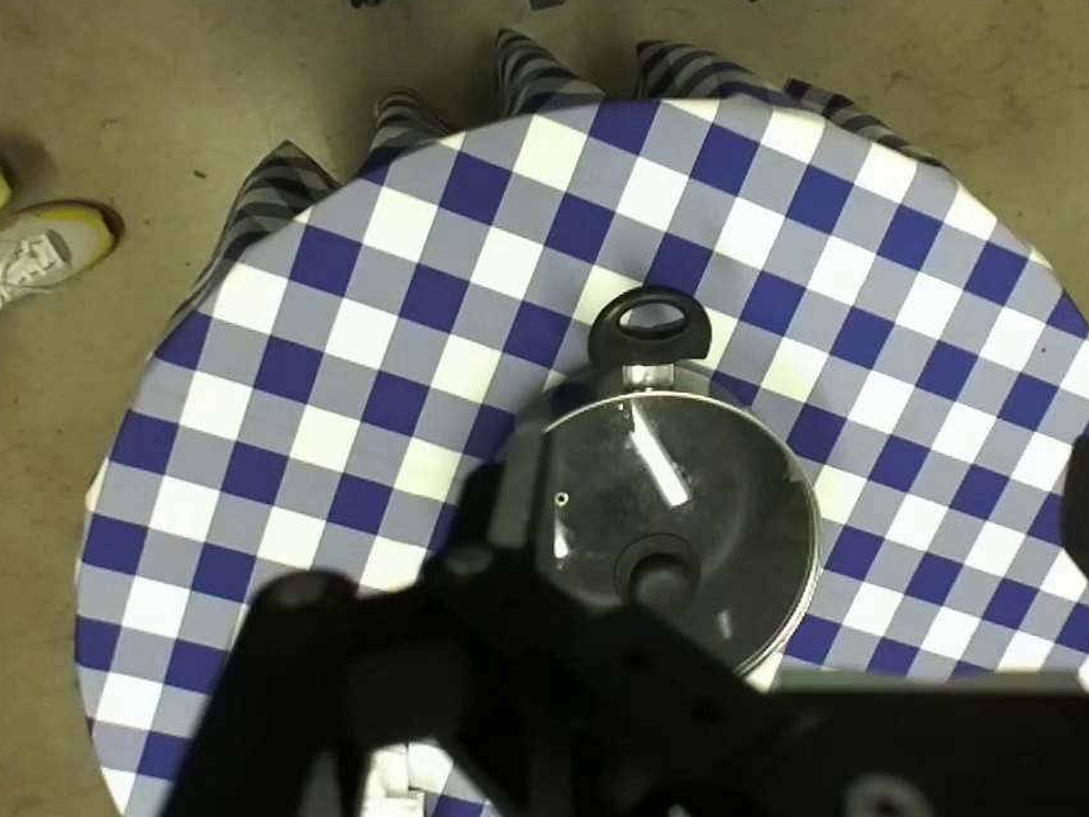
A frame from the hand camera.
Operator: I'm curious how wide the loop handles @ (648, 348) is. Answer in mm.
Robot: About 53 mm across.
Operator: From end to end, how long is the loop handles @ (648, 348)? Answer in mm.
Robot: It comes to about 78 mm.
